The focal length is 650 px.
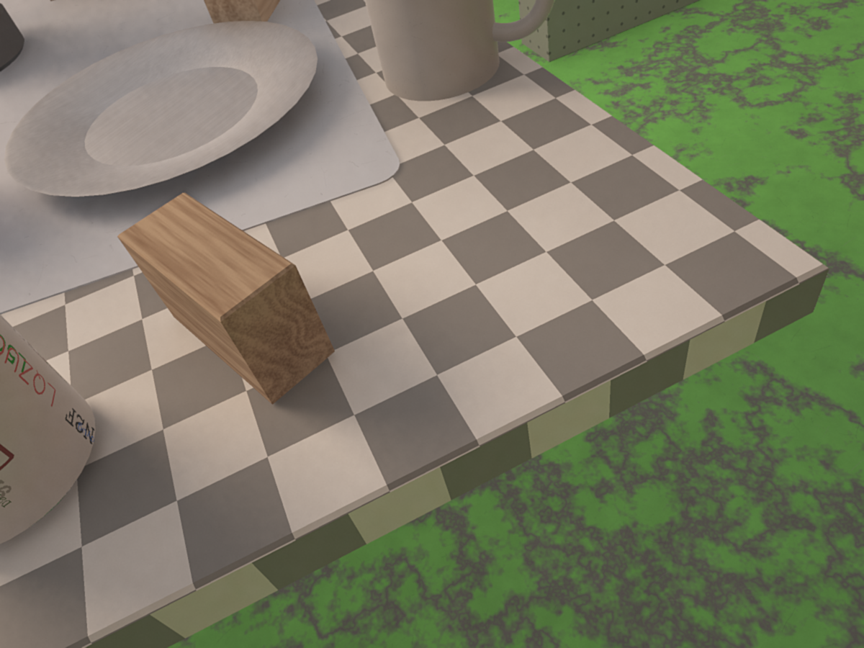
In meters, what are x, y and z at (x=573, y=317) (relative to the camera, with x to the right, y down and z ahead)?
(0.055, -0.002, 0.255)

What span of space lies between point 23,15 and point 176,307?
0.533 m

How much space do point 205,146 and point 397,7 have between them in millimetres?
133

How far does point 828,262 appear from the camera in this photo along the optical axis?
1.096 meters

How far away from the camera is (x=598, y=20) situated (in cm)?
167.4

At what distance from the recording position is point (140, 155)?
1.285ft

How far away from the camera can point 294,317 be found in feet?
0.786

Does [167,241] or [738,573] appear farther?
[738,573]

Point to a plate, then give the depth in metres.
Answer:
(160, 108), 0.428 metres

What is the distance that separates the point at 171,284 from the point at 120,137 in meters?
0.223

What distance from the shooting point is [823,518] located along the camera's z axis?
82.5cm

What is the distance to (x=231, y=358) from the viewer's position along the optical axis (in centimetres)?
25.1

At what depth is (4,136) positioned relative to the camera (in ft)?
1.482

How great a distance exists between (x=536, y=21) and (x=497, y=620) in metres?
0.700

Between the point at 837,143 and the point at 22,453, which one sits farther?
the point at 837,143

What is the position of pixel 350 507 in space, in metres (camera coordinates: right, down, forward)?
(-0.027, 0.062, 0.219)

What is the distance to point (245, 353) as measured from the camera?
0.230 metres

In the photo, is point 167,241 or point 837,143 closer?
point 167,241
